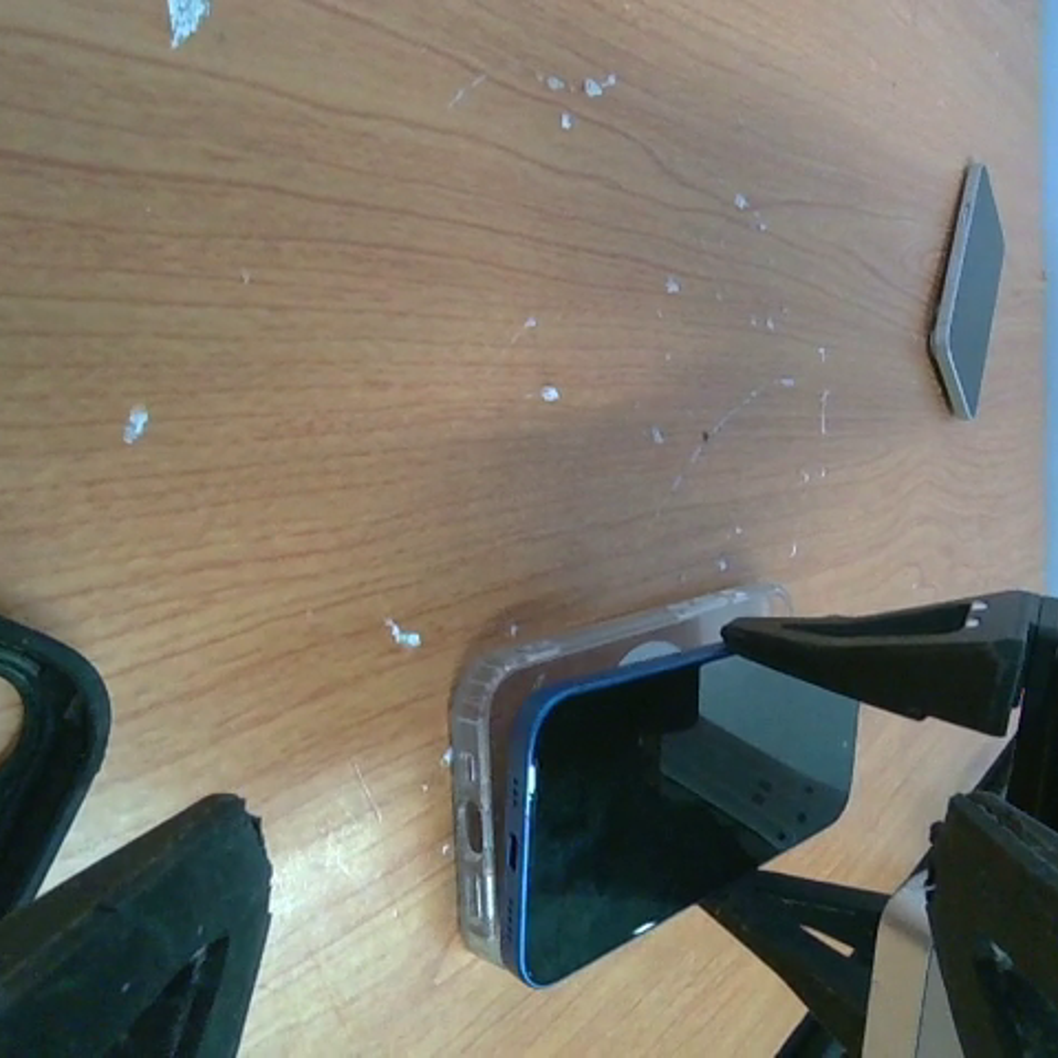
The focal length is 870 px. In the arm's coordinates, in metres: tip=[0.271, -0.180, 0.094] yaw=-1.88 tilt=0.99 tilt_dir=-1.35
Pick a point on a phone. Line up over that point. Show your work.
Phone: at (664, 776)
Going straight down, the gripper lands at: (196, 736)
Error right in the picture ≈ 0.109 m
Error up in the picture ≈ -0.027 m
Picture right, in the arm's axes = (cos(yaw), sin(yaw)) = (cos(-1.88), sin(-1.88)) = (-0.304, -0.953)
Picture up, in the arm's axes = (-sin(yaw), cos(yaw)) = (0.953, -0.304)
Move = error right * picture right + error up * picture up = 0.109 * (-0.304, -0.953) + (-0.027) * (0.953, -0.304) = (-0.059, -0.096) m
Goal = tip + move = (0.271, -0.180) + (-0.059, -0.096) = (0.212, -0.276) m
Length of the move = sqrt((-0.059)^2 + (-0.096)^2) = 0.113 m
Already lined up (within 0.02 m)? 0.113 >= 0.02, so no
